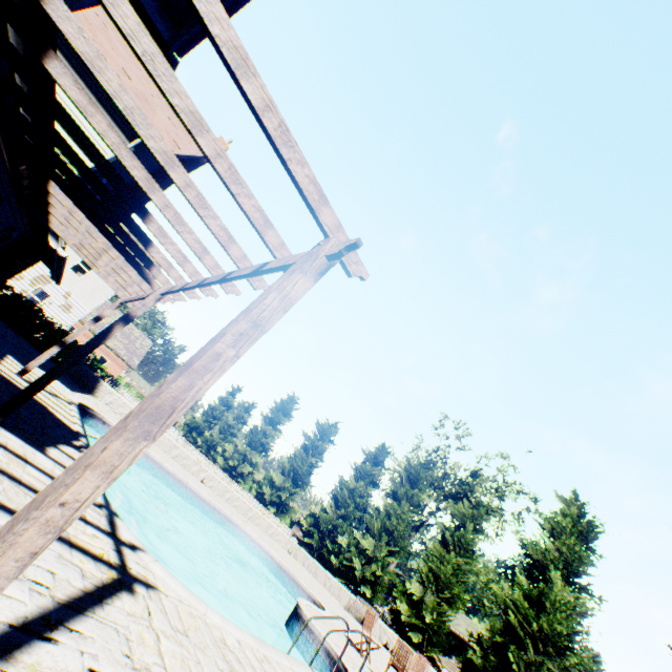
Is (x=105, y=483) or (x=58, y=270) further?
(x=58, y=270)

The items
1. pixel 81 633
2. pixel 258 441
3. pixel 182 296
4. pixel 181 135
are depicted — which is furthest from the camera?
pixel 258 441

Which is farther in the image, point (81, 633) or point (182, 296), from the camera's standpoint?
point (182, 296)

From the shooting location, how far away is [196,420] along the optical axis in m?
51.2

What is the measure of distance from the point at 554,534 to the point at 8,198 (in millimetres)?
29310

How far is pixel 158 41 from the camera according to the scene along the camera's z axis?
523cm

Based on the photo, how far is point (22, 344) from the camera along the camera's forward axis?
14.0 m

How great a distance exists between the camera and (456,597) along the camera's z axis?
20969 mm

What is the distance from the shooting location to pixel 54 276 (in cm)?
1480

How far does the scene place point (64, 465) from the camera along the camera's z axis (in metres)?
5.38

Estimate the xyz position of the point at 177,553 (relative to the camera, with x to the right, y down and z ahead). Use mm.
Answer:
(-7418, 10228, 15773)

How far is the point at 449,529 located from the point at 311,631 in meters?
17.1

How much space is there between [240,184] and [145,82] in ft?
45.7

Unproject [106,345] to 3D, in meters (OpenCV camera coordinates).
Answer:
(-28.32, 1.23, 41.47)

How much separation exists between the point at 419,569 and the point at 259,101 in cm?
2724

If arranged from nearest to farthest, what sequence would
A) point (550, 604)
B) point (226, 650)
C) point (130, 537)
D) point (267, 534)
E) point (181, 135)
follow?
point (226, 650), point (130, 537), point (181, 135), point (550, 604), point (267, 534)

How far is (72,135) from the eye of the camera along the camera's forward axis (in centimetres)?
396

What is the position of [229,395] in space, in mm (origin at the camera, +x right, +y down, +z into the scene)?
(-17287, 9623, 54500)

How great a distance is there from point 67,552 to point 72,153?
4.89 metres

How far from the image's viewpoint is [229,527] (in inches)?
696

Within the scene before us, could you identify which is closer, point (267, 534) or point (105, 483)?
point (105, 483)

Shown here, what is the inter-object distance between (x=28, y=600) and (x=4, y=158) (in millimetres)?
7033

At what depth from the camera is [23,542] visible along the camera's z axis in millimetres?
1399
